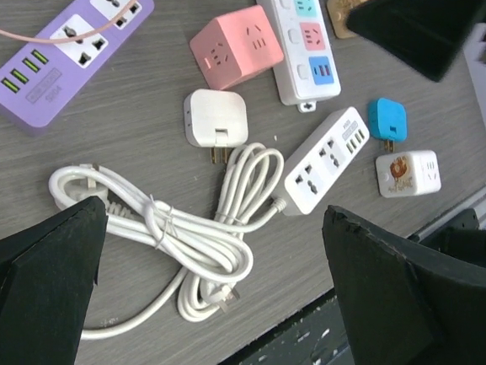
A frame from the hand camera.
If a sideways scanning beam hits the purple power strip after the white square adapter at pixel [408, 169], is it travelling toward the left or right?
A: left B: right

A

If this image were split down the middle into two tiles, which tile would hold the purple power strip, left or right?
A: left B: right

A

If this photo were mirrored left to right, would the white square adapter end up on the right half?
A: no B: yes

A

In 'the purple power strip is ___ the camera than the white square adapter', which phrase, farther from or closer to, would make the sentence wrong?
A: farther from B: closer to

A

